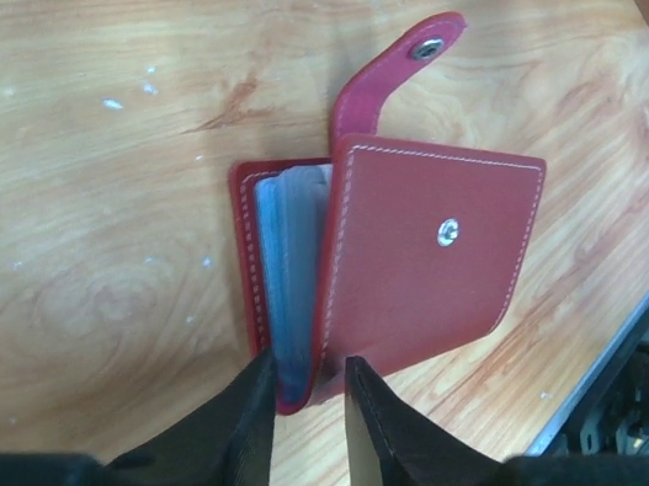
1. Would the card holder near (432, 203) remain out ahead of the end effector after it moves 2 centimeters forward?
Yes.
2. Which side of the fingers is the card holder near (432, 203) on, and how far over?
Right: 3.5 centimeters.
